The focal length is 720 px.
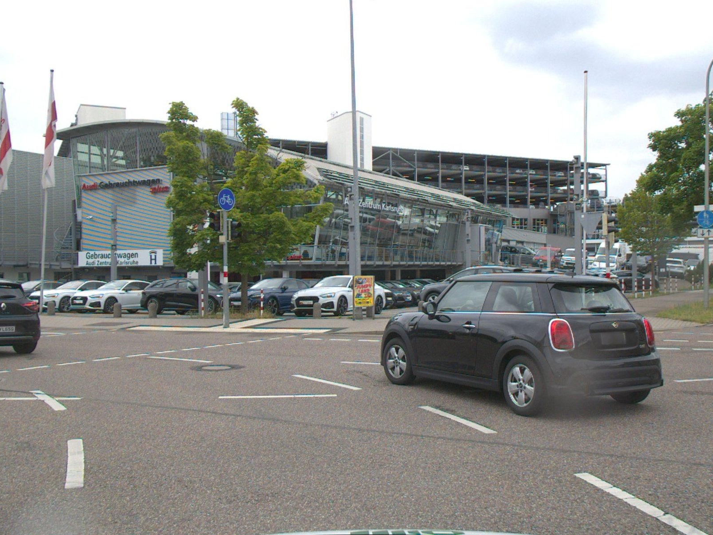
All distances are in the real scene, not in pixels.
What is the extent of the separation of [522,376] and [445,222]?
53.8 meters

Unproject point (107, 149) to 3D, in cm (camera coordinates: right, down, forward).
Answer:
(-1791, -812, 5209)

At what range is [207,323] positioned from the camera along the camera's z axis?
70.9ft

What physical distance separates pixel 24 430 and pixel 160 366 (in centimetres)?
476

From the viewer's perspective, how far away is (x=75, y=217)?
185ft

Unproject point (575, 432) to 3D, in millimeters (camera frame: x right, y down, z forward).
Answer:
(2008, 1436, 6568)

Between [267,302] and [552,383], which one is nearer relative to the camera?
[552,383]

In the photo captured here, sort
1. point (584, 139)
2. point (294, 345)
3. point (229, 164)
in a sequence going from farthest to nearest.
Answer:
point (584, 139)
point (229, 164)
point (294, 345)

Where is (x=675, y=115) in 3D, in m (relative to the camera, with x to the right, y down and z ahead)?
(13.07, -5.92, 29.19)

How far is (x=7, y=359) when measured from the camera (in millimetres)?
12858

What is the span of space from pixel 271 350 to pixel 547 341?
806 centimetres

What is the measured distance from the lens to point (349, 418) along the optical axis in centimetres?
728

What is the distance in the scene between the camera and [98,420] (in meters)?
7.36

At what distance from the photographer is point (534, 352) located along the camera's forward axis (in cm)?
721

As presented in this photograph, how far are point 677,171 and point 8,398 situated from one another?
2563cm

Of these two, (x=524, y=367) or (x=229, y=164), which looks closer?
(x=524, y=367)

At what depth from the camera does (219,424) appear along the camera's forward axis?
7014mm

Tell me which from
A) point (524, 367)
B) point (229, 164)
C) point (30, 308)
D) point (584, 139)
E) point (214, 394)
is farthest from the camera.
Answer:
point (584, 139)

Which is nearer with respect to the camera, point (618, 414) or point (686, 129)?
point (618, 414)

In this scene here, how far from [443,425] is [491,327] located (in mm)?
1406

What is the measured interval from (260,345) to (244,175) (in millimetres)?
9718

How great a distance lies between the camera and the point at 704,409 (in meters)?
7.57

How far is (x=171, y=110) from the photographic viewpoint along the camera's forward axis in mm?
22764
